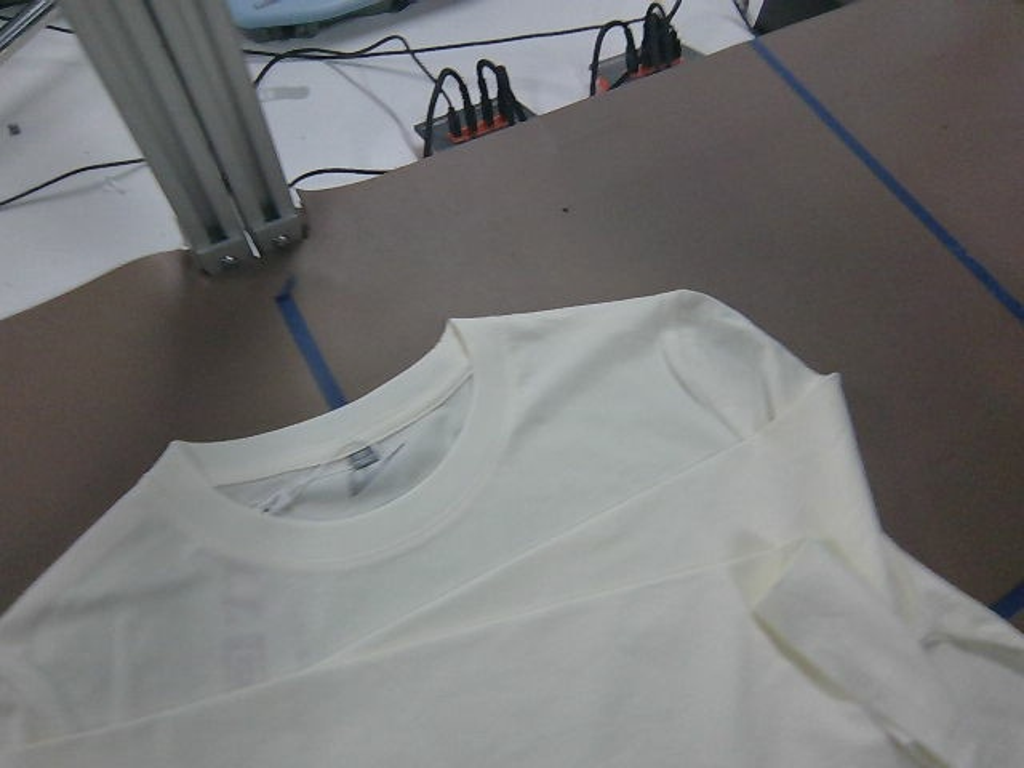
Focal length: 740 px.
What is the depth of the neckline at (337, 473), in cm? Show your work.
Actual size ≈ 17.4 cm
Endpoints: (196, 536), (506, 400)
Size in the image = √((506 − 196)² + (536 − 400)²) = 339 px
Distance = focal length × actual size ÷ size in the image = 740 × 17.4 ÷ 339 = 38.0 cm
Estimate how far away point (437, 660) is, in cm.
35.1
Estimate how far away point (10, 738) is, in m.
0.327
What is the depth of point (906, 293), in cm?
46.3
